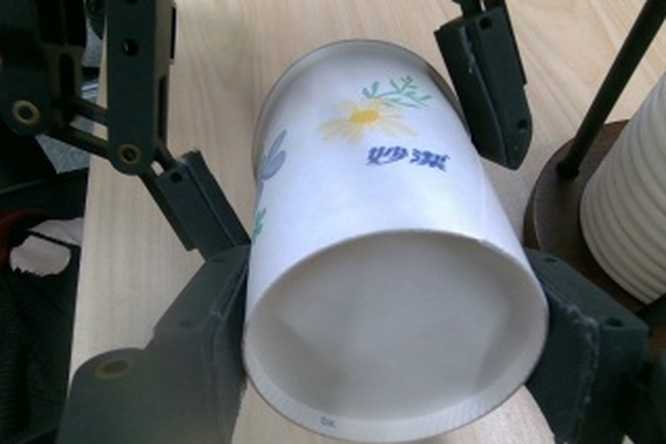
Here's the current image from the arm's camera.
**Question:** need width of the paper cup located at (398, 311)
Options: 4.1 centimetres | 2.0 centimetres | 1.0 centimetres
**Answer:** 4.1 centimetres

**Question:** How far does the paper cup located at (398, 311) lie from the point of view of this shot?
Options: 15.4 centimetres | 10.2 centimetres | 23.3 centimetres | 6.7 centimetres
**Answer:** 6.7 centimetres

